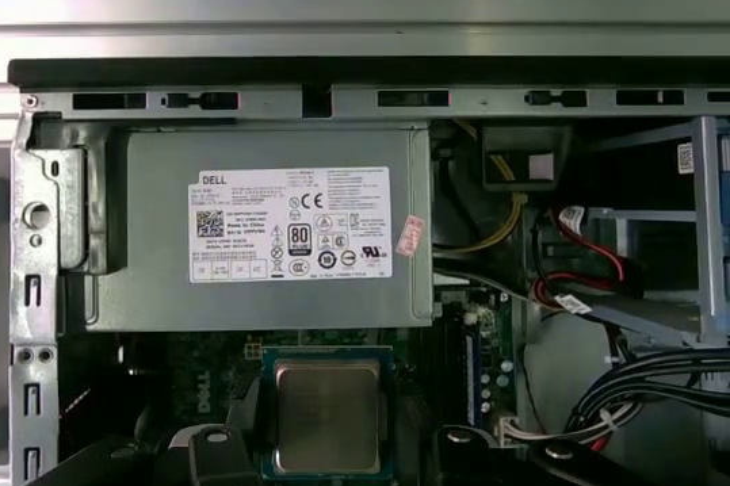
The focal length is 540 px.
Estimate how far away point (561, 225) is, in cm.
30.1
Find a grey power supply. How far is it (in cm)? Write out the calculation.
Location: (271, 228)
Endpoints: (127, 229), (429, 224)
Size in the image = sqrt((429 - 127)^2 + (229 - 224)^2) = 302 px
Real size: about 11.6 cm
Distance from the camera = focal length * real size / size in the image = 540 * 11.6 / 302 = 20.7 cm
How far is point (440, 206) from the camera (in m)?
0.362
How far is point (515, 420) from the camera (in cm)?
32.6
